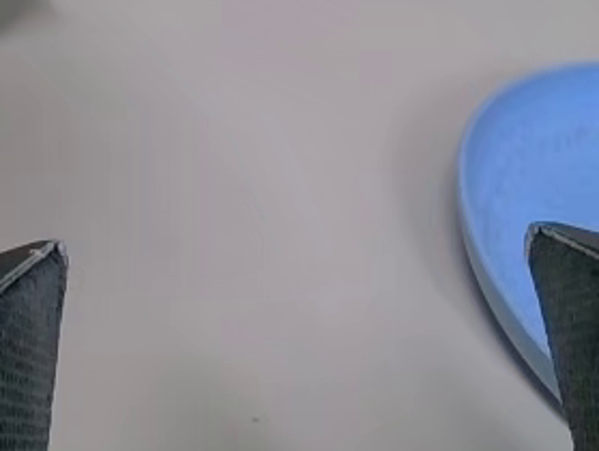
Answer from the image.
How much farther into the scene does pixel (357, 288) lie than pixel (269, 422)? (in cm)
3.9
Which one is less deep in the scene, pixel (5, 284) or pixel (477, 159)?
pixel (5, 284)
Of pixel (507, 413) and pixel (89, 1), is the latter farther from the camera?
Yep
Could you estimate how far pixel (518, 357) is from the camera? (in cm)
23.0
